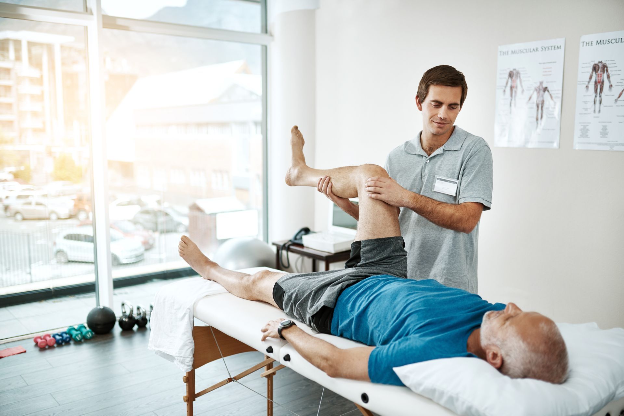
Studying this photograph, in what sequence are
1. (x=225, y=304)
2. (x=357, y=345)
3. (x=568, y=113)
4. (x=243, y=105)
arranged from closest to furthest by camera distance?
1. (x=357, y=345)
2. (x=225, y=304)
3. (x=568, y=113)
4. (x=243, y=105)

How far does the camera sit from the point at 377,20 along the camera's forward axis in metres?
3.31

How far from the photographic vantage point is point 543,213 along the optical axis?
8.17 feet

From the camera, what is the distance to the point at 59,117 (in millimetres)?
3279

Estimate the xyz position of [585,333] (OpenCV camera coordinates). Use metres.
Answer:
(0.78, 0.36, 1.49)

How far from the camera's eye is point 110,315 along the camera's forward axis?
3.29 metres

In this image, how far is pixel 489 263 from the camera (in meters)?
2.77

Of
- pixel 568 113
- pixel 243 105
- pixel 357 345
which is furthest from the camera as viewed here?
pixel 243 105

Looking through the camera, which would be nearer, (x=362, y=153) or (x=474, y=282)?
(x=474, y=282)

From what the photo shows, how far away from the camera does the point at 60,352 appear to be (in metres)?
3.04

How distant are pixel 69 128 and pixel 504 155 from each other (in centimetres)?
261

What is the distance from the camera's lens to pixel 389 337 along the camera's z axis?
1.51 metres

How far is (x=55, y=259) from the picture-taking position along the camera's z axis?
3.39 m

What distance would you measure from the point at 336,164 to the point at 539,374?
2.66 meters

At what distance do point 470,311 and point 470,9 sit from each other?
185cm

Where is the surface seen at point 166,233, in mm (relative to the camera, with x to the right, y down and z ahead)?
(-1074, 185, 3861)

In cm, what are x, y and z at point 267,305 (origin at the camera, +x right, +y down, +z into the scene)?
(-17, 37, 197)

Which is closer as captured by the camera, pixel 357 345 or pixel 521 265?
pixel 357 345

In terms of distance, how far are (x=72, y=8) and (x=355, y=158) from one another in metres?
2.02

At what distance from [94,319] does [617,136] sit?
3012 millimetres

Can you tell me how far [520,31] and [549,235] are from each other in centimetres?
99

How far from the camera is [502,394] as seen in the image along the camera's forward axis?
1.14 metres

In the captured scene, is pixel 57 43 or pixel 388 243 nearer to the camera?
pixel 388 243
